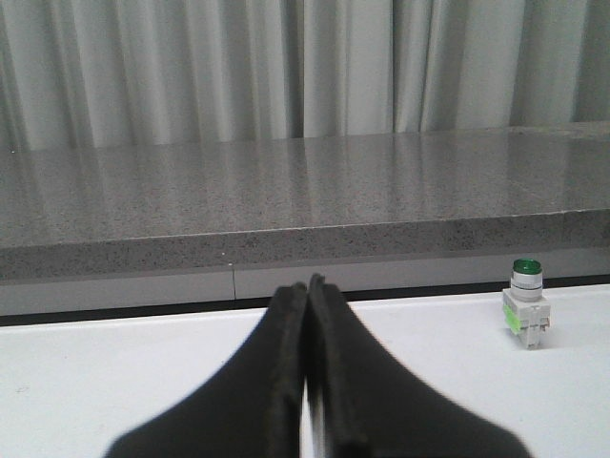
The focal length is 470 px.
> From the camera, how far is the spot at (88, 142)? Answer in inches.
44.5 in
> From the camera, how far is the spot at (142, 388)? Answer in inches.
16.5 in
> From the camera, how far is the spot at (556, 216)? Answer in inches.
20.4 in
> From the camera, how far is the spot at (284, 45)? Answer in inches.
41.4 in
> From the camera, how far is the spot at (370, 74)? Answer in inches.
42.3 in
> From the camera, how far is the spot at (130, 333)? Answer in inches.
19.9 in
